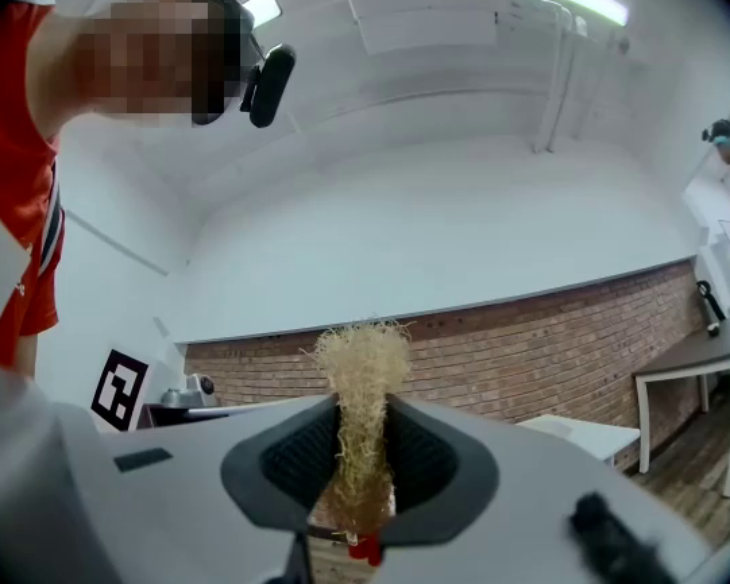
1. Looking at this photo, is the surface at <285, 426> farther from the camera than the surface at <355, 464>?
No.
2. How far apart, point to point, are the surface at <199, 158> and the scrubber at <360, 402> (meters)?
Straight line: 2.72 m.
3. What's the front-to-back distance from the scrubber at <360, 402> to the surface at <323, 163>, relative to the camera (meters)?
1.81 m more distance.
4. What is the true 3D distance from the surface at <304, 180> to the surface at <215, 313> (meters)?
I'd say 1.54 m.
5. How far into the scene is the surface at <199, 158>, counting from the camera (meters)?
The surface at <199, 158> sits about 1.56 m away.
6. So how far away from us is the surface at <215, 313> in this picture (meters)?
That's 1.50 m.
